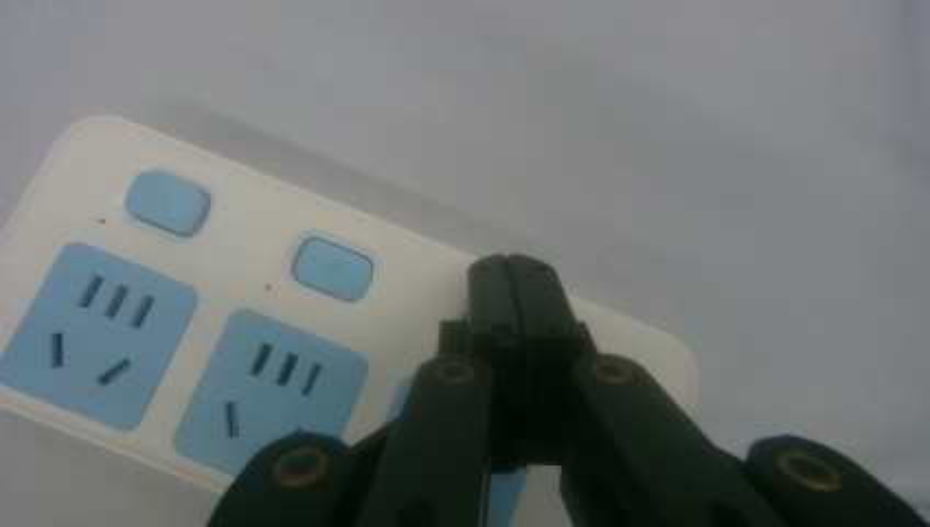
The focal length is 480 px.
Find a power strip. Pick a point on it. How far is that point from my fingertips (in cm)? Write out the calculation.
Where the fingertips would meet: pixel (501, 291), depth: about 11.2 cm
Power strip: pixel (224, 308), depth: about 10.9 cm
Forward = object depth - fingertip depth = 10.9 - 11.2 = -0.3 cm
Right of the fingertips: about -6.4 cm
Down from the fingertips: about 0.4 cm
Straight-line distance = sqrt(forward^2 + right^2 + down^2) = sqrt((-0.3)^2 + (-6.4)^2 + 0.4^2) = 6.4 cm
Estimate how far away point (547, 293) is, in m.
0.09
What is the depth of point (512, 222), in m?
0.15
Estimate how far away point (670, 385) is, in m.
0.12
